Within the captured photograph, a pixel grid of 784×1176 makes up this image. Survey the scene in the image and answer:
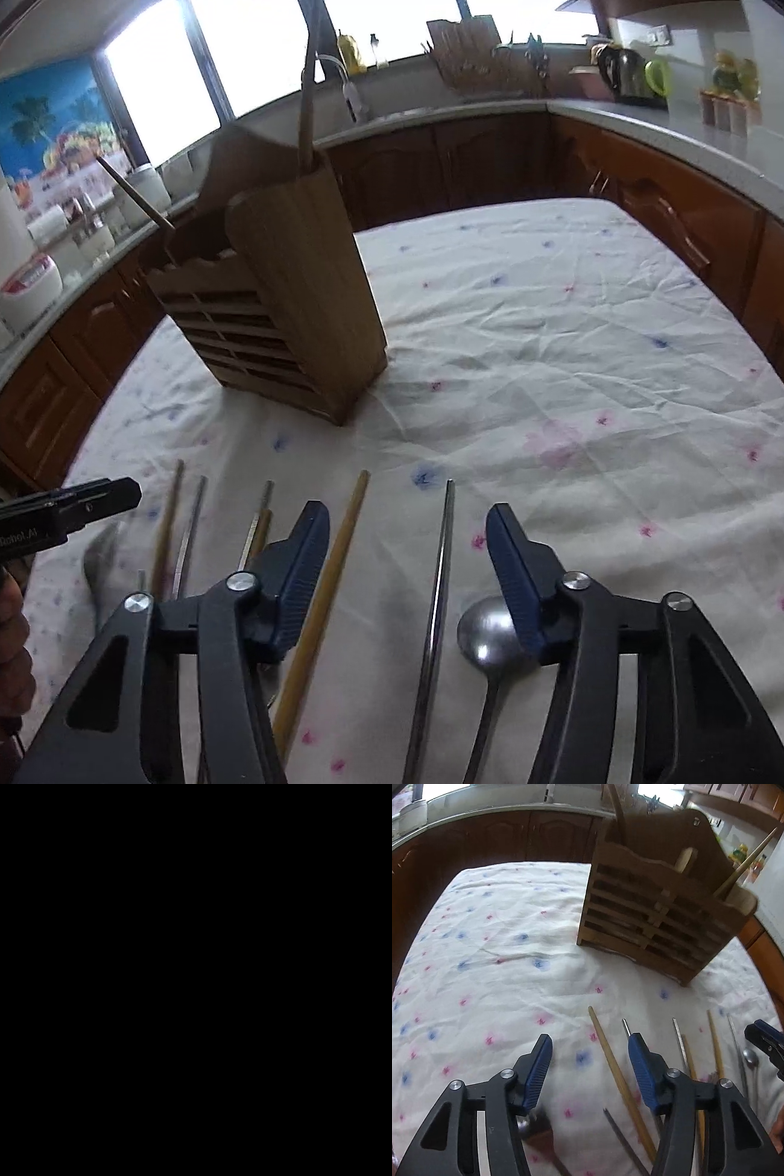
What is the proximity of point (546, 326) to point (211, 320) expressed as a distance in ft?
0.649

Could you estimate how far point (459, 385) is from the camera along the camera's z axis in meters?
0.196

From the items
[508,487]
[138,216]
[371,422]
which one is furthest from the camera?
[138,216]

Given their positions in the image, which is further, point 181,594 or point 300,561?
point 181,594

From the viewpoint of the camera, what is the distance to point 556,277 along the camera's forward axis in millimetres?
242

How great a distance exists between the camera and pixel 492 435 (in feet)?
0.550

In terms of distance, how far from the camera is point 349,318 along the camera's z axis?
189mm

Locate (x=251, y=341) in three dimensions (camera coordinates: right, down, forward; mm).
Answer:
(-74, -27, 184)

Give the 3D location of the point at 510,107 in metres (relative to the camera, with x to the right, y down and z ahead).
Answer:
(0.306, -0.767, 0.737)

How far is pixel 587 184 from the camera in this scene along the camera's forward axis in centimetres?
61.6

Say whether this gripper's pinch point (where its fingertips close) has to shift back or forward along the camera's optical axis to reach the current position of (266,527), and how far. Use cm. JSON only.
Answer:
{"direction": "forward", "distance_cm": 3.9}

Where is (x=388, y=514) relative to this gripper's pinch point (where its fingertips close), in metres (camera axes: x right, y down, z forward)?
(-0.007, 0.010, 0.028)

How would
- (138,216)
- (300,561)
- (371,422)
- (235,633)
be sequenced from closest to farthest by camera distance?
(235,633)
(300,561)
(371,422)
(138,216)

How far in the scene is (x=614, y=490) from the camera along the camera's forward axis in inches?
5.12

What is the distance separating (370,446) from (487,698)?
12.8 cm

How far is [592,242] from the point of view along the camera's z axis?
0.269 meters

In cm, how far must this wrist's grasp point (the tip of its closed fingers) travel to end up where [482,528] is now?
3.4

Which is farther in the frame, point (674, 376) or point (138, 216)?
point (138, 216)

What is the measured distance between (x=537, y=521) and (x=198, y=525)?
0.176m

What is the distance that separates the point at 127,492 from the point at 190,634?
0.587 ft

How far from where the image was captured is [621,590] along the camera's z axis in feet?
0.333

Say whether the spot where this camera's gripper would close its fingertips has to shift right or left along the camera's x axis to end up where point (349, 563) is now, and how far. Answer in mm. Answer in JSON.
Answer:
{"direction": "left", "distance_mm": 24}

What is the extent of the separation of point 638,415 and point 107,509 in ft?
0.992

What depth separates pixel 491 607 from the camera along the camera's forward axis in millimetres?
114

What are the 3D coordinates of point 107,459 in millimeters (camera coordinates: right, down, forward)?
(-254, 55, 255)

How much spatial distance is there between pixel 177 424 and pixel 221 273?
155 mm
